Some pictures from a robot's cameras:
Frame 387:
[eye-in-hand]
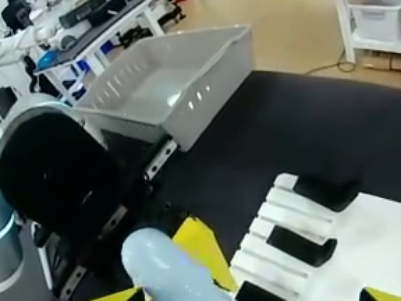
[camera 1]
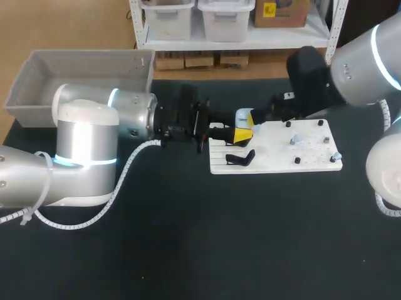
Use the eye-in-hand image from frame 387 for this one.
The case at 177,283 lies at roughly 0.110 m from the camera.
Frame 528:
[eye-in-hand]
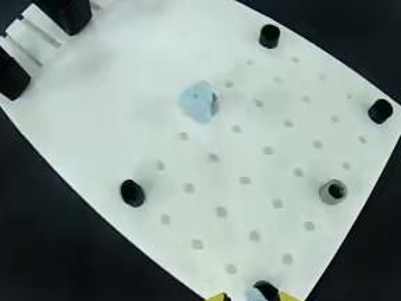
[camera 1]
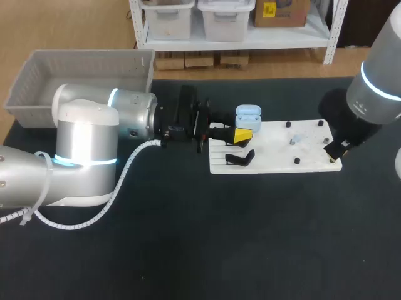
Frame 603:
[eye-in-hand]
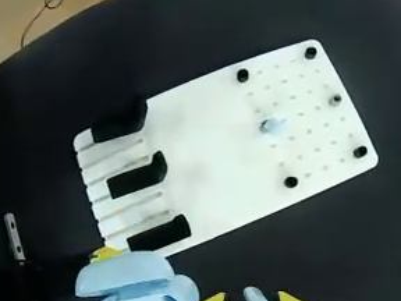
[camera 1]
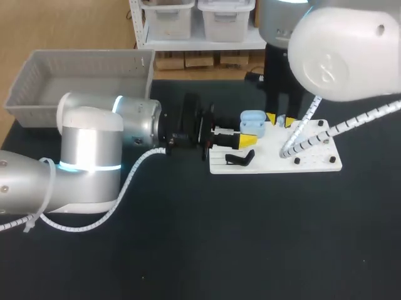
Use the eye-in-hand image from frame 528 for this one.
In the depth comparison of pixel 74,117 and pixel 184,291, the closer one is pixel 184,291.
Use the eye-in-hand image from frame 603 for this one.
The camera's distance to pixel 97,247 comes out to 0.294 m.
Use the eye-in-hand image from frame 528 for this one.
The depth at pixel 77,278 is 0.143 m.
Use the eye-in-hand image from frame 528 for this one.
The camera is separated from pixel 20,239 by 0.152 m.
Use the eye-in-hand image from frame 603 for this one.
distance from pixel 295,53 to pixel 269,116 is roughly 0.081 m
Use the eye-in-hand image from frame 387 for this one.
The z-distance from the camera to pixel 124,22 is 1.646 m.
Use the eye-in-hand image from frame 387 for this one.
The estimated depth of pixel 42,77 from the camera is 2.755 m.
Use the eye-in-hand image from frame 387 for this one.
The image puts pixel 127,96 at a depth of 0.677 m.
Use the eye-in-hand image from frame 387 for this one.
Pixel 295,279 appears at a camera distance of 0.237 m.
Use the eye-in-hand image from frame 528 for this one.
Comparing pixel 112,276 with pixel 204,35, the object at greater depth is pixel 204,35.
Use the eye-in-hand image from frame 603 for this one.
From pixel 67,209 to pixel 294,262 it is 0.253 m.
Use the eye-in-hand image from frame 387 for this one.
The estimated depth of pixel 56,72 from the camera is 2.712 m.
